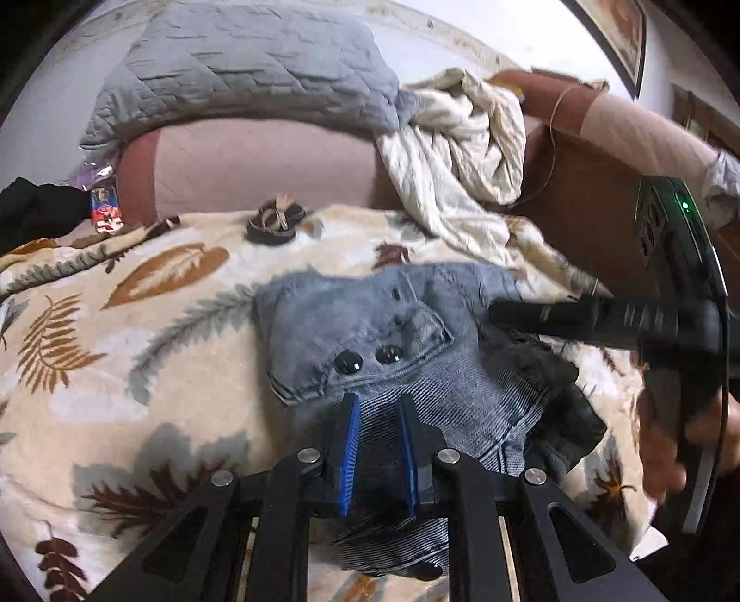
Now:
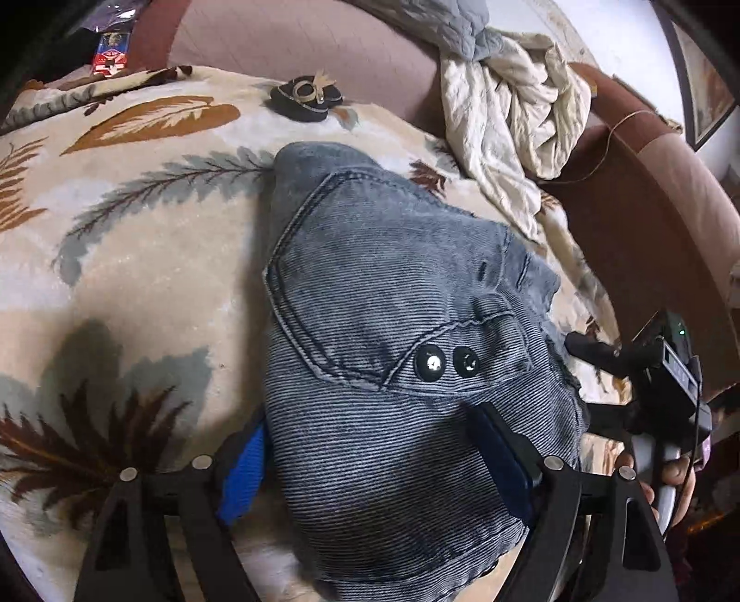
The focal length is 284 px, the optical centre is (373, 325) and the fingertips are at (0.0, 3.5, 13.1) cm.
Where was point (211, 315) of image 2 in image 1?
[243, 408]
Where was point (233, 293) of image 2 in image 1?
[254, 391]
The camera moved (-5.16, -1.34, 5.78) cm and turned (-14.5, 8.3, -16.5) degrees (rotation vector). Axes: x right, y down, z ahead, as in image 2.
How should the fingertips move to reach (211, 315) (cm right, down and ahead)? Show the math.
Same point in image 1: (243, 408)
Lens distortion: too large to triangulate
Estimated depth: about 12.0 cm
Right of the camera: about -7.8 cm
Down from the camera: about -0.5 cm
From the fingertips = (right, down, depth) - fingertips = (-7.8, -0.5, 12.0) - (0.0, 3.5, 13.1) = (-7.8, -4.0, -1.1) cm
Between the fingers? no
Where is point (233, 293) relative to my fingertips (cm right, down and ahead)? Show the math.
Same point in image 1: (254, 391)
Lens distortion: too large to triangulate
Estimated depth: about 13.0 cm
Right of the camera: about -7.1 cm
Down from the camera: about -1.6 cm
From the fingertips = (right, down, depth) - fingertips = (-7.1, -1.6, 13.0) - (0.0, 3.5, 13.1) = (-7.1, -5.1, -0.1) cm
Between the fingers? no
